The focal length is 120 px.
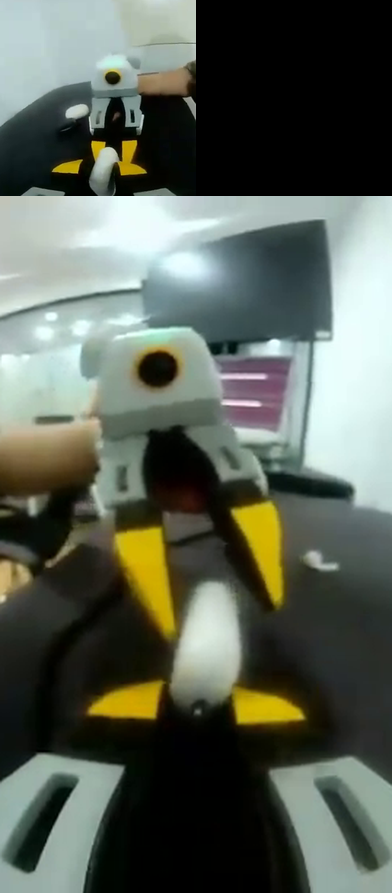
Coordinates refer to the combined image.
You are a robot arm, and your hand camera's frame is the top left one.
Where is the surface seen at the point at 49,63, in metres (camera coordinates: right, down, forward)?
(-0.331, -0.241, 0.765)

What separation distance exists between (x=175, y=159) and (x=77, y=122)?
0.224 m

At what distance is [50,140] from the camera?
248 mm

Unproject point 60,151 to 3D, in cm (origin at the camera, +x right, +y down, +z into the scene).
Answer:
(-7.2, 10.1, 20.6)

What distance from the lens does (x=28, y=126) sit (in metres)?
0.341

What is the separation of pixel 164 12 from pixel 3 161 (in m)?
0.839

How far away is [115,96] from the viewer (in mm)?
215

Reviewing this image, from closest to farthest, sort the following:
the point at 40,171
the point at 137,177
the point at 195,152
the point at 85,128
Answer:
the point at 137,177 < the point at 195,152 < the point at 40,171 < the point at 85,128

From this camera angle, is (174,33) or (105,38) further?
(105,38)

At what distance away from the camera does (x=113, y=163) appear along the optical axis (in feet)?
0.348

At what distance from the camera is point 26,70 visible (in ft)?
1.948

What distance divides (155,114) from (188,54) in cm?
48.5

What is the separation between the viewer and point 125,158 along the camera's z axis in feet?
0.436

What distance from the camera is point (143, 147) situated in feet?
0.552

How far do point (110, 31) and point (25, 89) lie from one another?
0.563 meters

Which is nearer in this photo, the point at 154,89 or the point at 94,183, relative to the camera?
the point at 94,183

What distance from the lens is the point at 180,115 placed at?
0.209 meters

